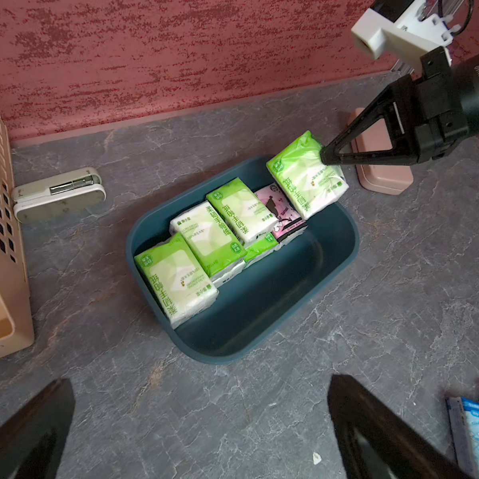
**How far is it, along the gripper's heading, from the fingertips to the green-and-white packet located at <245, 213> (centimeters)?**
22.4 centimeters.

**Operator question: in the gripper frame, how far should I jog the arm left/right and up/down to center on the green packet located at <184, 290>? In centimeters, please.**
Left by 1.6 centimeters and down by 6.8 centimeters.

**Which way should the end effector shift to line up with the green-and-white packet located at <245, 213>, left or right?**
Right.

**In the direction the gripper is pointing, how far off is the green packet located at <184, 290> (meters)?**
0.143 meters.

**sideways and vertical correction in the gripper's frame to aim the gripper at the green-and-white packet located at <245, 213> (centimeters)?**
Right by 5.0 centimeters and down by 2.8 centimeters.

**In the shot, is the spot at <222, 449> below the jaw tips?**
Yes.

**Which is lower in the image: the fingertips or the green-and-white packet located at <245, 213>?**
The fingertips.

